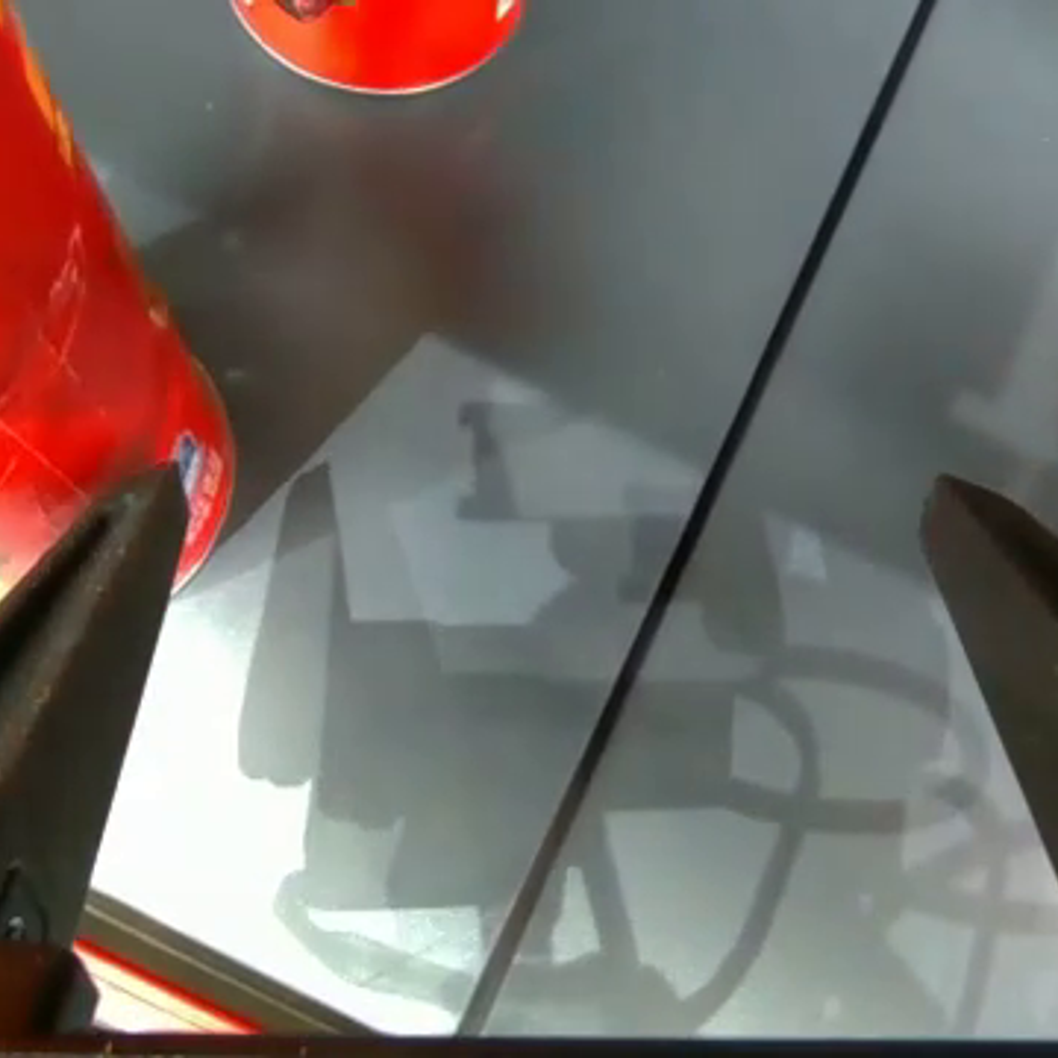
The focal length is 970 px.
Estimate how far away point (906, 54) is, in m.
0.252
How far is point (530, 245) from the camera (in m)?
0.226
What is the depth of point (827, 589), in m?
0.213
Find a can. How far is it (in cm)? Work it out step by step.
Pixel: (374, 45)
Opposite edges: (265, 47), (498, 47)
Size in the image = 498 - 265 = 233 px
Real size: about 5.3 cm
Depth = focal length * real size / size in the image = 970 * 5.3 / 233 = 22.1 cm
